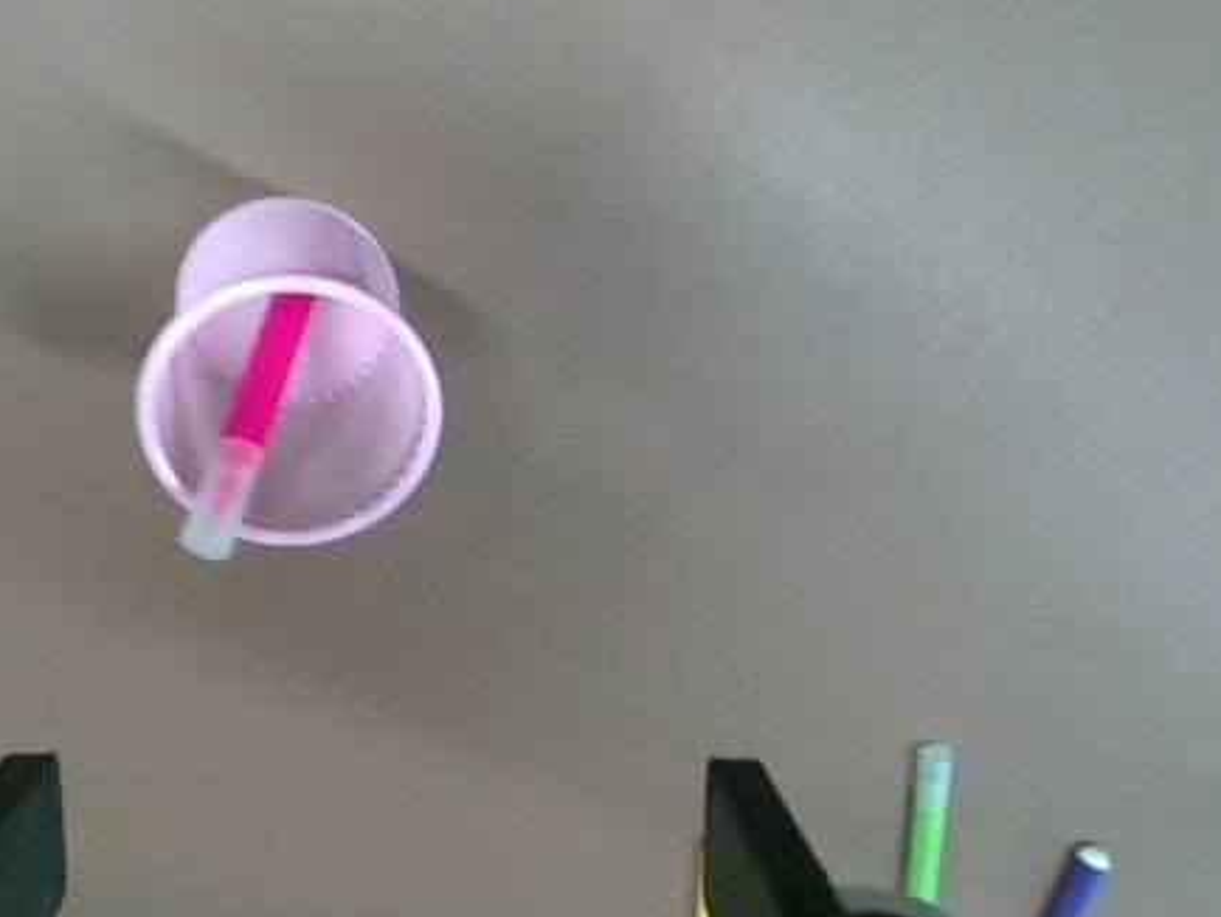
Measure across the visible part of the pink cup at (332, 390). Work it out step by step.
True span ≈ 8.7 cm
Opposite edges: (166, 325), (439, 432)
Span in pixels = √((439 - 166)² + (432 - 325)²) = 293 px
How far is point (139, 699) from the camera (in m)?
0.485
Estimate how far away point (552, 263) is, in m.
0.420
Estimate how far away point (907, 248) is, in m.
0.438
